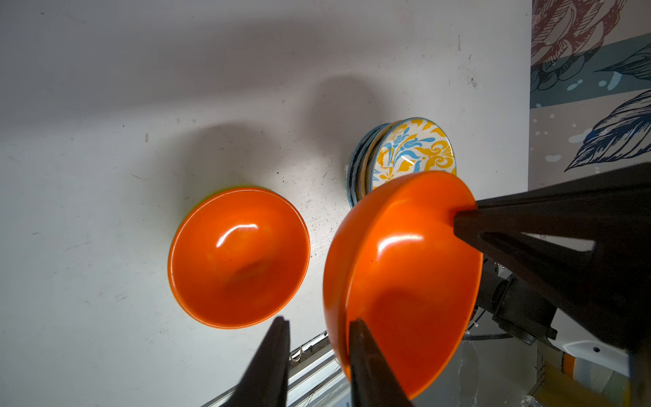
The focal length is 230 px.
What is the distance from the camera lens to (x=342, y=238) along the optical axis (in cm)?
9.9

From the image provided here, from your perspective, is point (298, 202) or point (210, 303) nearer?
point (210, 303)

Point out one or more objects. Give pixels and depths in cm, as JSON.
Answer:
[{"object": "bowl", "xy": [405, 274], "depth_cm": 14.9}]

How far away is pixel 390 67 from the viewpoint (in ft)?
1.033

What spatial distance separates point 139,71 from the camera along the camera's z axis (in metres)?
0.202

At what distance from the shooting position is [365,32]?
29.1 centimetres

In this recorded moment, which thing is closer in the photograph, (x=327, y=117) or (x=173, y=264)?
(x=173, y=264)

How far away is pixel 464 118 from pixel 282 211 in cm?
36.7

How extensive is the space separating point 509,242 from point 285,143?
8.64 inches

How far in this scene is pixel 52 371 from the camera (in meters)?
0.205

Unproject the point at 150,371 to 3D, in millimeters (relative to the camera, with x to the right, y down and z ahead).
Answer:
(-180, 169, 239)

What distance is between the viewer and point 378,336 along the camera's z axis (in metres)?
0.138

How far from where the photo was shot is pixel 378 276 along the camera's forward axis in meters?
0.147

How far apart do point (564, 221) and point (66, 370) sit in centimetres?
38.0

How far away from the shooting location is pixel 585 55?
1.445 feet

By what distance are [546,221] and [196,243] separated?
0.230 m

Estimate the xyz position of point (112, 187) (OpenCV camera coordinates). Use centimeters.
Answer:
(-18.8, -0.9, 20.5)

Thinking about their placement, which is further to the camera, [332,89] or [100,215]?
[332,89]
